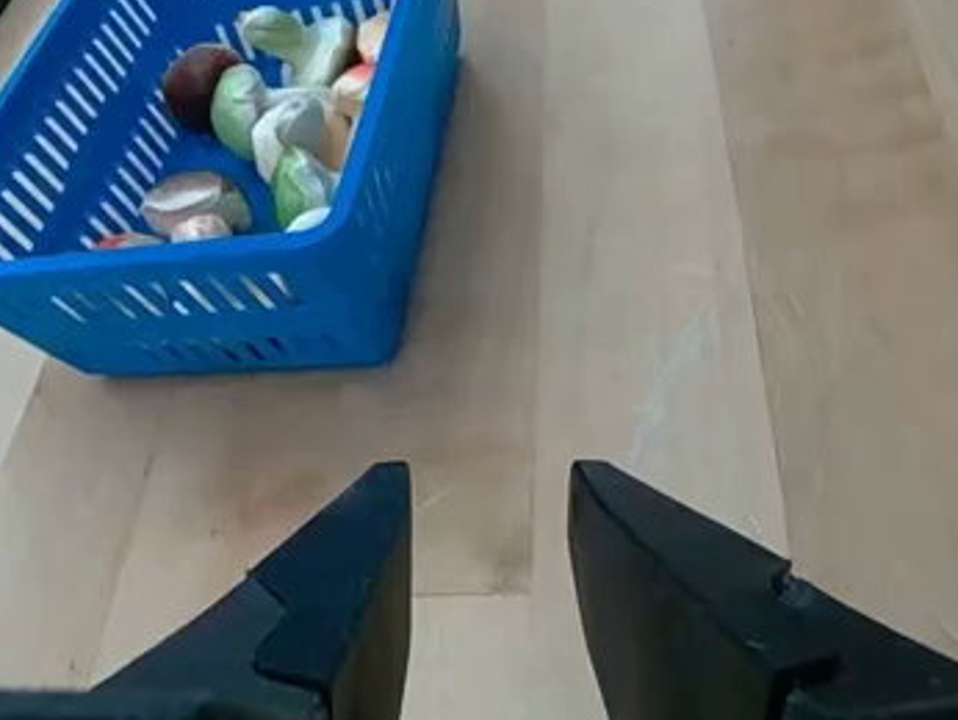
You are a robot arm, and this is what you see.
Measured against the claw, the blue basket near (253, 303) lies left.
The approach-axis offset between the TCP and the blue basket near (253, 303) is 8.5 cm.
